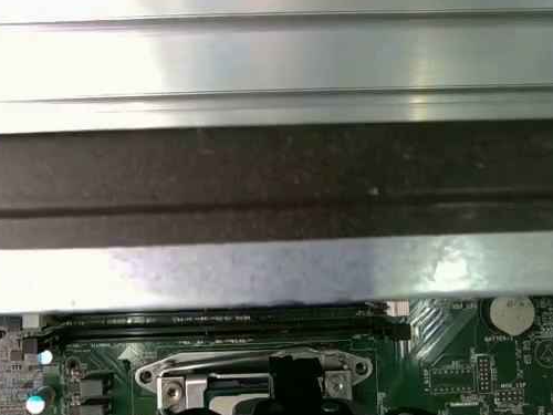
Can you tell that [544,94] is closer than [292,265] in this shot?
No

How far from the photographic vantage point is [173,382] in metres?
0.184

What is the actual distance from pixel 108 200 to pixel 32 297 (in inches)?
0.51

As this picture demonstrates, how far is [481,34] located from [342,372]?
0.182 m

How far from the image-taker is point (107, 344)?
0.189 m

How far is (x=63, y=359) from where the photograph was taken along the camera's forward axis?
7.39 inches

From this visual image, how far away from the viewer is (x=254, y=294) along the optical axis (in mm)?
45

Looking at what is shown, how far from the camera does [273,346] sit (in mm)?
191

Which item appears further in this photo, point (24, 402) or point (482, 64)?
point (482, 64)

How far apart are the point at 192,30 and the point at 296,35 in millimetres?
54

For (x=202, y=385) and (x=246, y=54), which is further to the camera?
(x=246, y=54)

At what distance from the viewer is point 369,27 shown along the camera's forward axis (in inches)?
8.85

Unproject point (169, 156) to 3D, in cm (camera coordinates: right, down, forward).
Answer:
(-1.1, -0.5, 4.4)

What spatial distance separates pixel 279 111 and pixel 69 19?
11.9 cm

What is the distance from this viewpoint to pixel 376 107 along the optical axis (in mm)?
224

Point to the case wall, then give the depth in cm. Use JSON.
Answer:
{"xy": [268, 190], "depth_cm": 4.4}

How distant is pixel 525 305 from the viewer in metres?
0.191

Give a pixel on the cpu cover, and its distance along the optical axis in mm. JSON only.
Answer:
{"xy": [338, 369], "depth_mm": 189}

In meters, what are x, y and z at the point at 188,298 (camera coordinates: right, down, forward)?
(-0.009, 0.009, 0.045)
